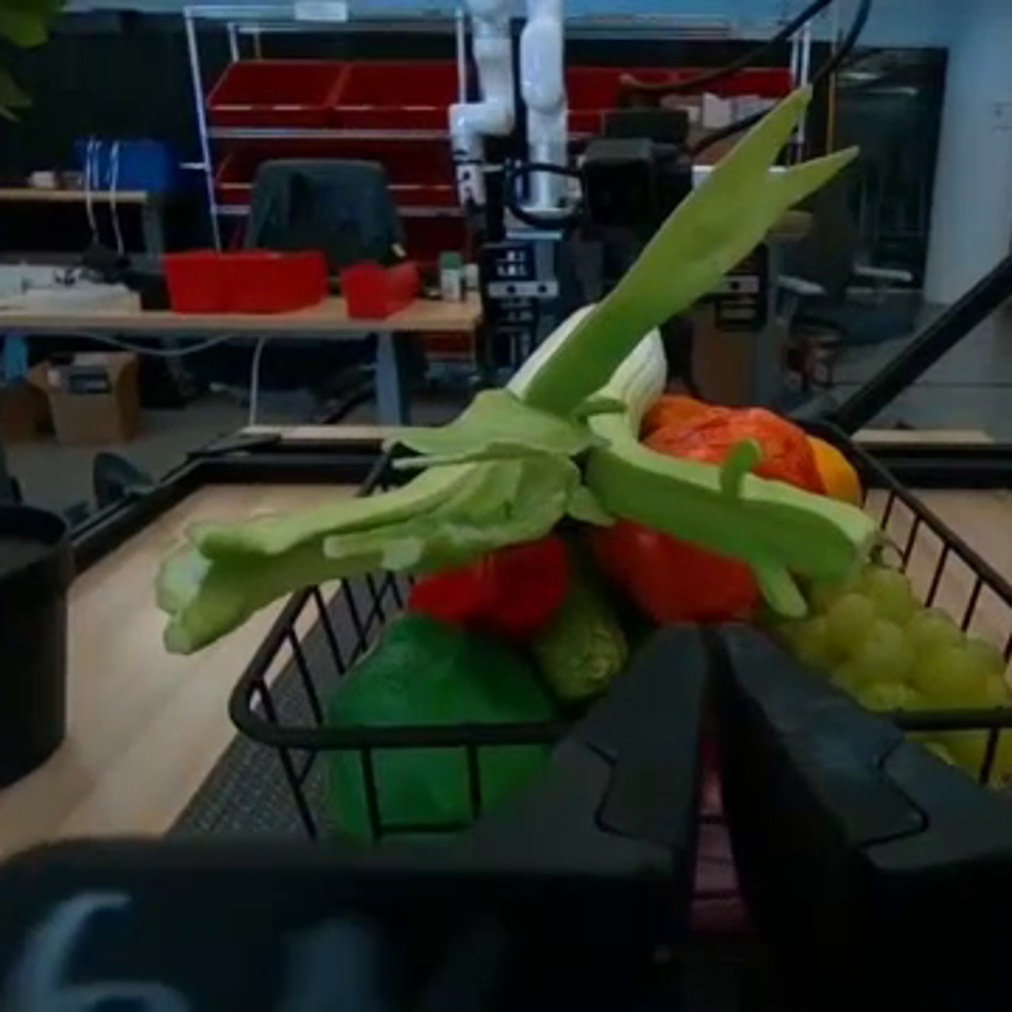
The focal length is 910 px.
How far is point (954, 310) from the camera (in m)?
0.72
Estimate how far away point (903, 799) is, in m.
0.07
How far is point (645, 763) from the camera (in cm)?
7.0
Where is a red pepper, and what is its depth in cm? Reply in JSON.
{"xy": [498, 594], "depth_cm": 25.6}
